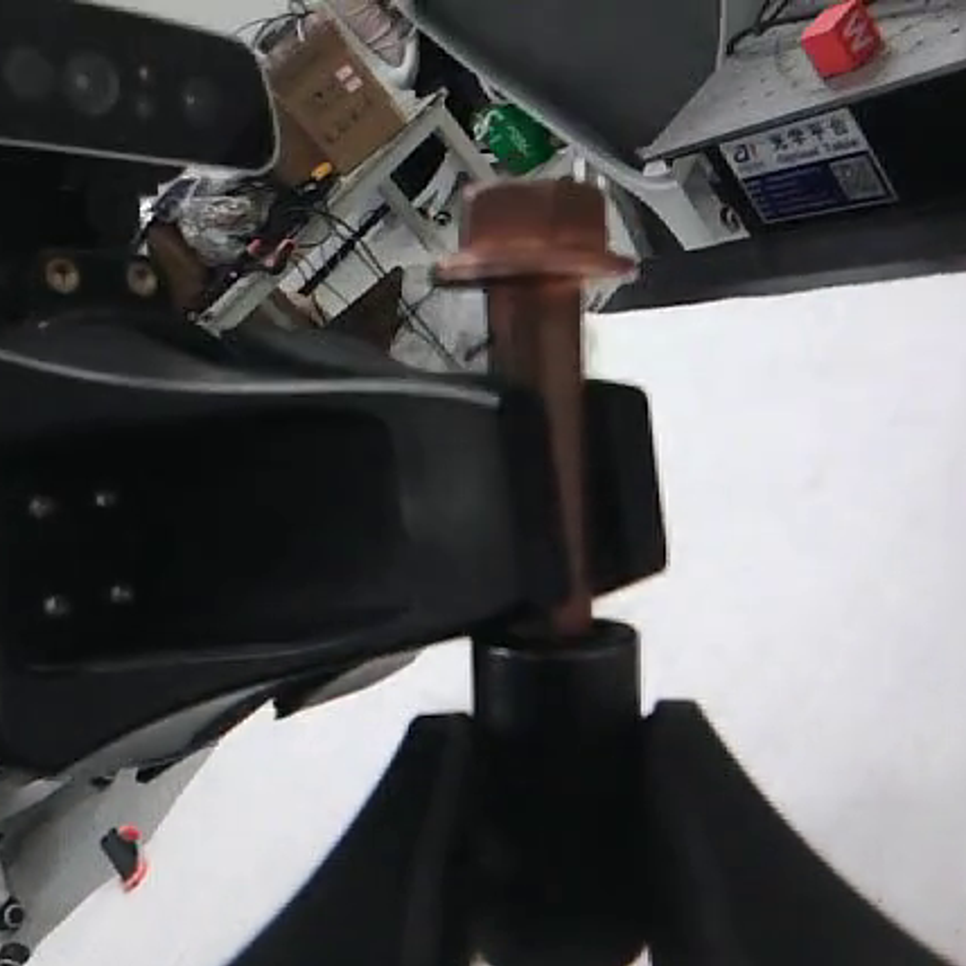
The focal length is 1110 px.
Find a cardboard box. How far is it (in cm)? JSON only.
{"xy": [326, 89], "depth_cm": 272.3}
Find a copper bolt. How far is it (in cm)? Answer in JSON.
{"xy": [536, 235], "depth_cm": 10.2}
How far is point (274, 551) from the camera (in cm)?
12.8
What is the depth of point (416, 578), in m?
0.116
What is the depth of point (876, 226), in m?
0.709
